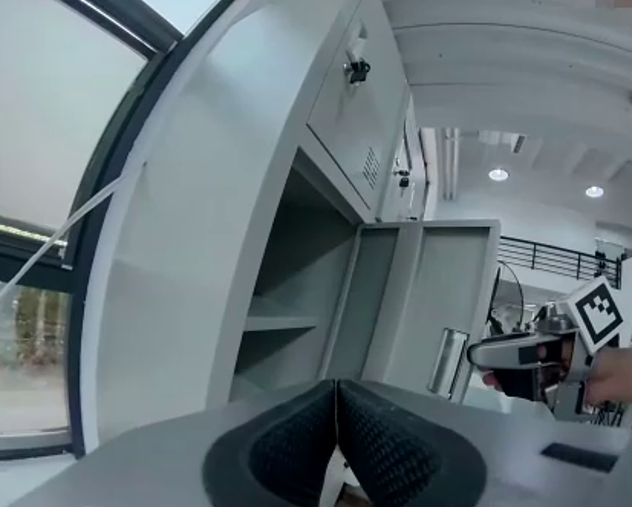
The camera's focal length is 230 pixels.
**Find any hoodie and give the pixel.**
not in this picture

**What's the z-distance of the spot at pixel x=384, y=224 from the camera (inches)?**
17.1 inches

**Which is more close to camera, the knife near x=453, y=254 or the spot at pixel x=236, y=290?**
not in view

**dist the spot at pixel x=470, y=140 to the door near x=450, y=308 (inches)?**
225.4 inches

